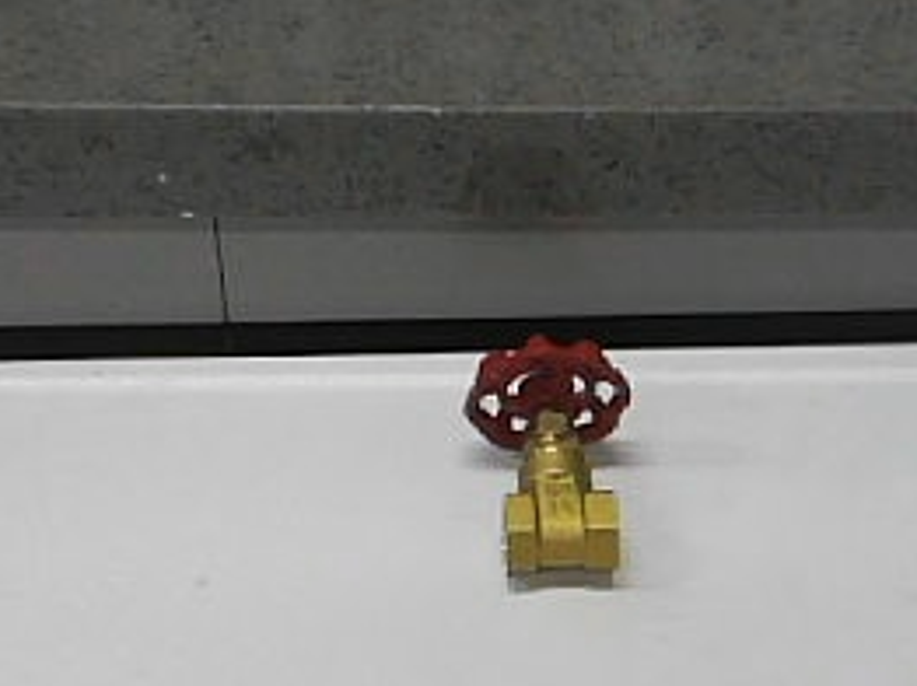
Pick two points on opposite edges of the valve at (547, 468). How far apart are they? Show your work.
True size ≈ 7.1 cm
Edge pixels: (547, 341), (547, 568)
Apparent size = 568 - 341 = 227 px
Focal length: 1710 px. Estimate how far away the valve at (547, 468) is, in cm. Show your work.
Distance = focal length · true size / apparent size = 1710 · 7.1 / 227 = 53.5 cm
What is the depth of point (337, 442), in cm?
56.2
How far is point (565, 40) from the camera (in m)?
0.580
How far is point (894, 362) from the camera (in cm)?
60.9
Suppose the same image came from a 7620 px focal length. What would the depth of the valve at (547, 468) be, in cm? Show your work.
Distance = focal length · true size / apparent size = 7620 · 7.1 / 227 = 238.3 cm
